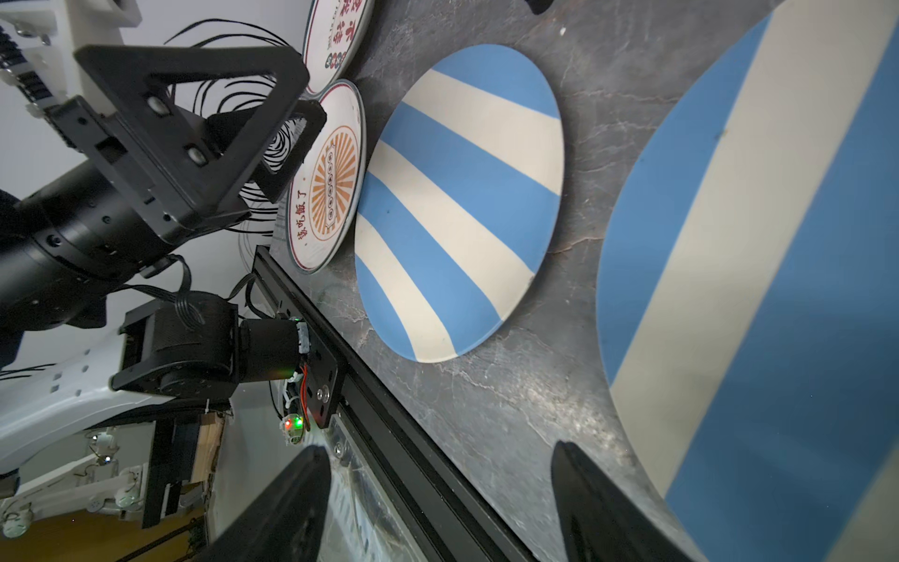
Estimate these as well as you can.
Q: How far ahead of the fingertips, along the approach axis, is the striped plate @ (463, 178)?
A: about 0.157 meters
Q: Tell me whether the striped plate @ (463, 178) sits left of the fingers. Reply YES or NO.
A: NO
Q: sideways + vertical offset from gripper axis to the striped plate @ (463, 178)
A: 0.019 meters to the right, 0.049 meters up
